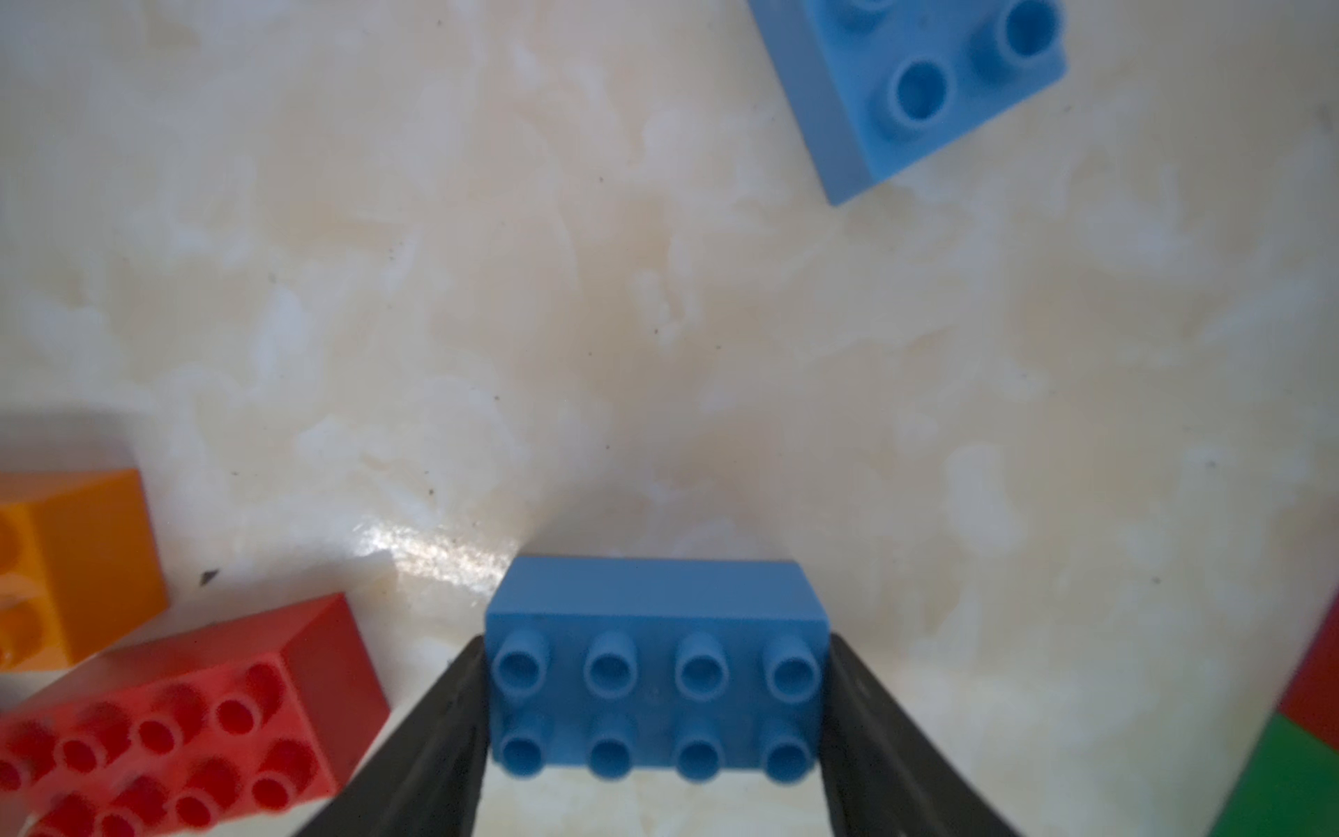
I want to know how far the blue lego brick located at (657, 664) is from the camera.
Somewhere near 8 cm.
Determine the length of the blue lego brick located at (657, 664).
Approximately 6 cm.
